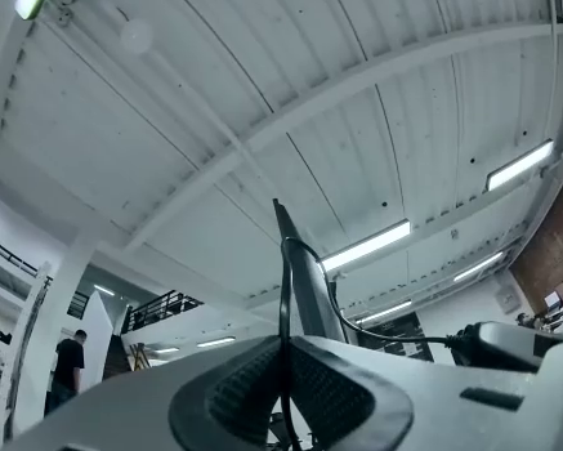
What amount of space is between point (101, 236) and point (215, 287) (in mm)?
1654

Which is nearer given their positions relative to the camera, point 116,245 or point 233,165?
point 233,165

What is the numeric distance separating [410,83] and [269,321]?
3954 millimetres

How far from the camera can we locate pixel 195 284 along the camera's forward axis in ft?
8.009

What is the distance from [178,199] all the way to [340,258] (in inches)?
60.94

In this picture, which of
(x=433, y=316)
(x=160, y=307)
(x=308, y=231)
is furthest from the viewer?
(x=160, y=307)

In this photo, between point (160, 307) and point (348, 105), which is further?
point (160, 307)

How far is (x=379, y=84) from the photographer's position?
1.179 metres

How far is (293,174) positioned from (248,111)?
626mm

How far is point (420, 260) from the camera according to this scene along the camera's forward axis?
303.5cm

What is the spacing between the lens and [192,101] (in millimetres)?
1162

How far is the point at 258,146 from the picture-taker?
4.099ft

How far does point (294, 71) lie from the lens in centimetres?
112.1

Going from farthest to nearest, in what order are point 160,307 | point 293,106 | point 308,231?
point 160,307 > point 308,231 > point 293,106

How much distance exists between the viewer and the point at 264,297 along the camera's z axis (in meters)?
3.055

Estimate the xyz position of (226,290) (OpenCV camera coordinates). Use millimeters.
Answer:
(-866, 1003, 2856)

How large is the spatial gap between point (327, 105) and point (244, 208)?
114.3 cm

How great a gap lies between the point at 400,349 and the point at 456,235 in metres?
3.628

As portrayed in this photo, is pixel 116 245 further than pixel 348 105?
Yes

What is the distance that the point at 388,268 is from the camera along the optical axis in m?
3.049

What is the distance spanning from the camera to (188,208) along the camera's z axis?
1769 millimetres

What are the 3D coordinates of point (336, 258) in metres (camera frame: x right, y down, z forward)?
(0.540, 0.316, 1.833)

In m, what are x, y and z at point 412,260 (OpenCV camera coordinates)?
(2.306, 0.584, 2.994)
